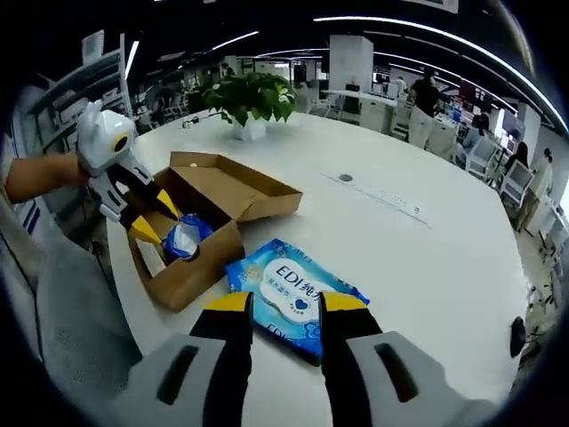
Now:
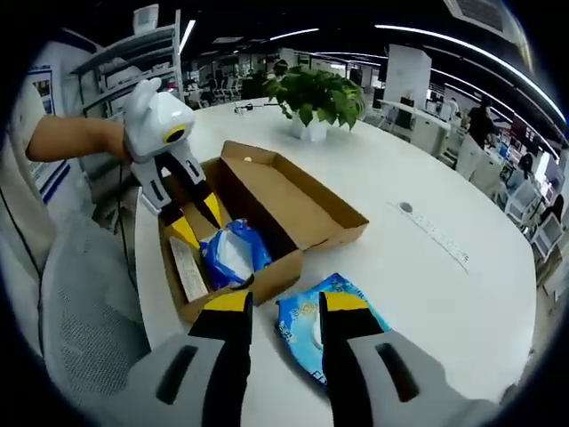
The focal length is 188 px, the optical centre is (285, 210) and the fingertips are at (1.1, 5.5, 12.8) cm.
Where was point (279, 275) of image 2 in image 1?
[221, 244]
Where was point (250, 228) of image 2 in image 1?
[199, 219]
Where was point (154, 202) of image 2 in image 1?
[113, 208]
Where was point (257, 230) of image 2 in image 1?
[205, 220]
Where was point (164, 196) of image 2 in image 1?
[120, 201]
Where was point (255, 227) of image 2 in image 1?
[204, 218]
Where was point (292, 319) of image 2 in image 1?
[241, 283]
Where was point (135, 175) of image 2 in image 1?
[94, 190]
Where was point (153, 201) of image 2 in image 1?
[112, 208]
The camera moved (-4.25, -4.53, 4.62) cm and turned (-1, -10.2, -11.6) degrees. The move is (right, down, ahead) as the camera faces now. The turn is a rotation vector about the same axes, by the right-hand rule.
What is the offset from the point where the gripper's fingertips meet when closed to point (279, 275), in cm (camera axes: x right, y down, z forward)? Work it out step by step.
Same point in image 1: (221, 244)
Lens distortion: small
Without the rotation = (221, 244) rotated by (1, 10.2, 11.6) degrees = (252, 230)
Parallax in y = 230 − 275 = -45 px
Pixels from centre = 230 − 210 = 20 px
Depth = (focal length × move down − pixels from centre × move ahead) / parallax = (188 × (-4.53) − 20 × 4.62) / (-45) = (-851.64 − 92.4) / (-45) = -944.04 / (-45) = 21.0 cm
Right of the camera ≈ -0.7 cm
Down from the camera ≈ 7.6 cm
Offset = (right, down, depth) − fingertips = (-0.7, 7.6, 21.0) − (1.1, 5.5, 12.8) = (-1.8, 2.1, 8.2) cm
Between the fingers? no
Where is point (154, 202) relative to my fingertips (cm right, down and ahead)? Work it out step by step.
Same point in image 1: (113, 208)
Lens distortion: too large to triangulate
Estimated depth ≈ 17.3 cm
Right of the camera ≈ -14.7 cm
Down from the camera ≈ -0.9 cm
Offset = (right, down, depth) − fingertips = (-14.7, -0.9, 17.3) − (1.1, 5.5, 12.8) = (-15.8, -6.4, 4.5) cm
Between the fingers? no
